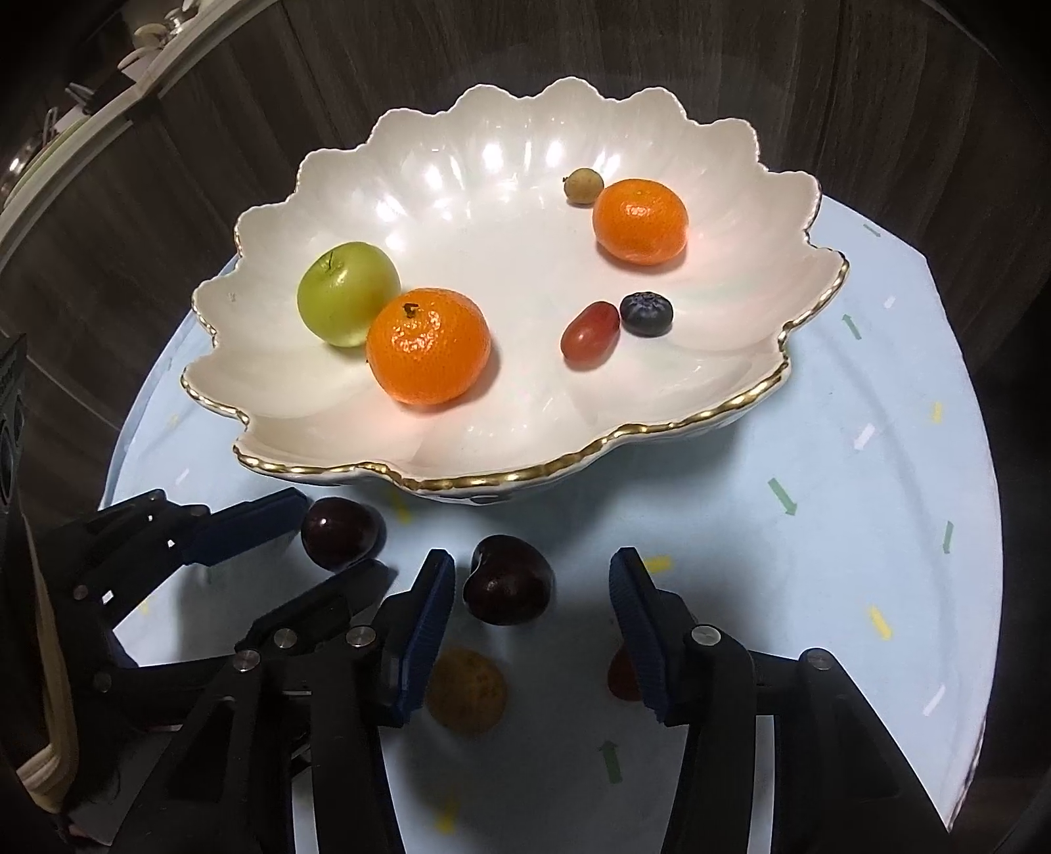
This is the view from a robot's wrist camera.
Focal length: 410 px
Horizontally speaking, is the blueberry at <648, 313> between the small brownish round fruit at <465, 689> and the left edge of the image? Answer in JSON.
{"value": "no"}
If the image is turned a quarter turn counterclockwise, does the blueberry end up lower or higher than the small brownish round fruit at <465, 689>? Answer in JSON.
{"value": "higher"}
